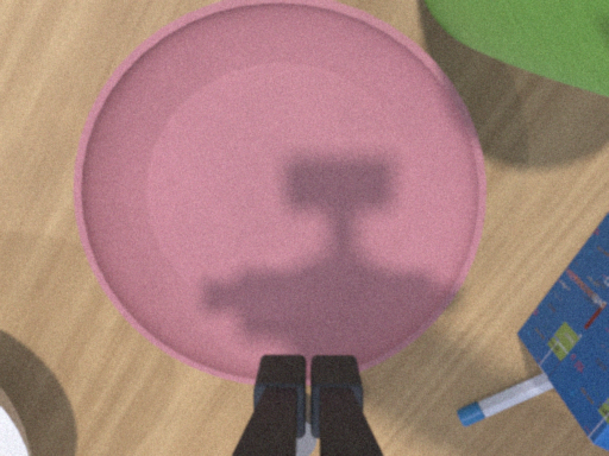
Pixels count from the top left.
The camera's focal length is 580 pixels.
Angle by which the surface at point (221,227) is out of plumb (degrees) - 90°
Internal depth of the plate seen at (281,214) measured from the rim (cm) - 1.9 cm
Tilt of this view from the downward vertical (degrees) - 20°
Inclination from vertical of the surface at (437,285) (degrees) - 48°
